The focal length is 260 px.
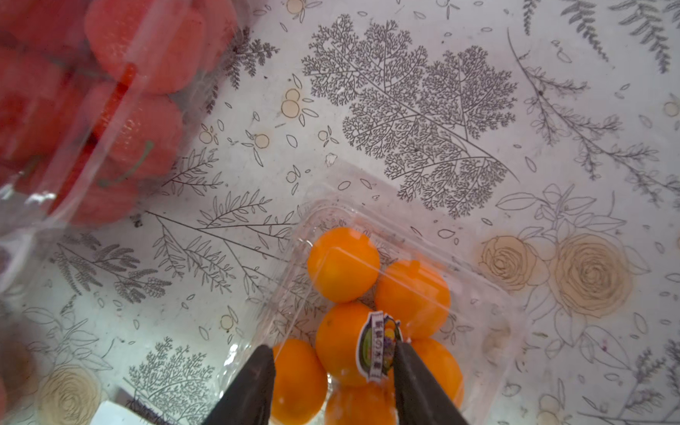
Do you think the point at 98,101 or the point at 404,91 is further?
the point at 404,91

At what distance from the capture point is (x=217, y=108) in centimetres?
15.2

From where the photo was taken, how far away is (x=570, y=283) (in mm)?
137

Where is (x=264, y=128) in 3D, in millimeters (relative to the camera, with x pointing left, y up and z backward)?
(44, 46, -150)

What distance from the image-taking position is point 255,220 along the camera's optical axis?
5.72 inches

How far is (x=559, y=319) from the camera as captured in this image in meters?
0.136

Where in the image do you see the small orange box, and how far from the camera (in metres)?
(413, 293), 0.113 metres

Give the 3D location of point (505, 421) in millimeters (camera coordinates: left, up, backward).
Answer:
(-83, -98, -132)

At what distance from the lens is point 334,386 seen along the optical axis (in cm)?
11.4

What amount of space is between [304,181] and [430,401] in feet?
0.360

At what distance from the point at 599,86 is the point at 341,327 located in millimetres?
182

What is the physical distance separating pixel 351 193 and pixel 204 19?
104mm

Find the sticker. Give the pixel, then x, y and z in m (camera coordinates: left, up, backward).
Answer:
[376, 347], at (-0.013, -0.046, -0.096)

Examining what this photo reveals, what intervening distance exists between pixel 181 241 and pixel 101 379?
84 mm

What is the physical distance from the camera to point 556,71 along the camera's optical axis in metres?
0.148

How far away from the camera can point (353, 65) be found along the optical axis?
15.2 centimetres

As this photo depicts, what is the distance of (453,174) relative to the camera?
14.4cm

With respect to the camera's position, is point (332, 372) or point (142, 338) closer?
point (332, 372)
